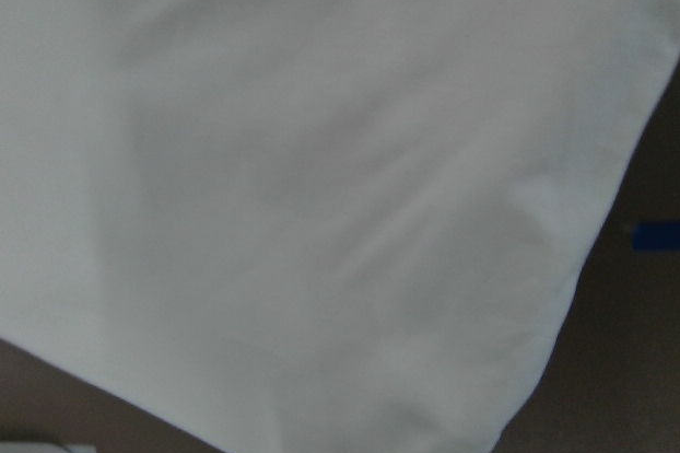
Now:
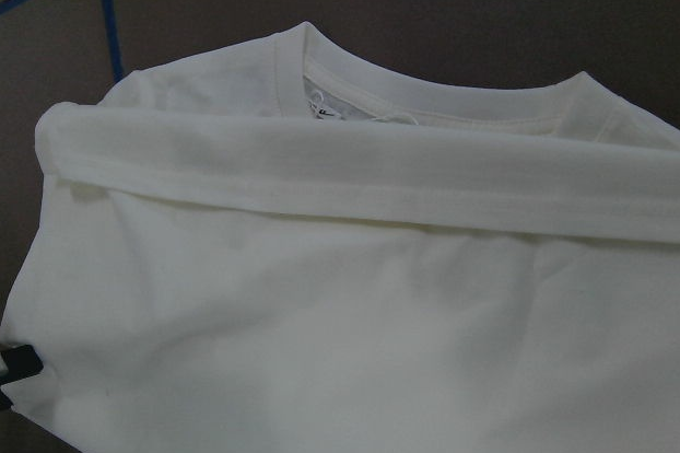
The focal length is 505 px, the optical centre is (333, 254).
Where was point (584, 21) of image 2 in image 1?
out of view
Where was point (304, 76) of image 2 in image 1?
out of view
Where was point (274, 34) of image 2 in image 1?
out of view
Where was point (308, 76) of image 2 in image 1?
out of view
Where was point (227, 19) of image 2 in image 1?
out of view
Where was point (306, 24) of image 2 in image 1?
out of view
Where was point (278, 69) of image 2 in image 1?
out of view
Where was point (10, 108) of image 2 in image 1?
out of view
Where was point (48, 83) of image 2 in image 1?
out of view
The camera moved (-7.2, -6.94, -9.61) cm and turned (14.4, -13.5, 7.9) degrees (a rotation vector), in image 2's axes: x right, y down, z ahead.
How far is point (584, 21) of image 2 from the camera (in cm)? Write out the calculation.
Same point in image 1: out of view, so can't triangulate
Depth ~ 26.8 cm
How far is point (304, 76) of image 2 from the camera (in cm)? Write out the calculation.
Same point in image 1: out of view, so can't triangulate
Depth ~ 31.8 cm
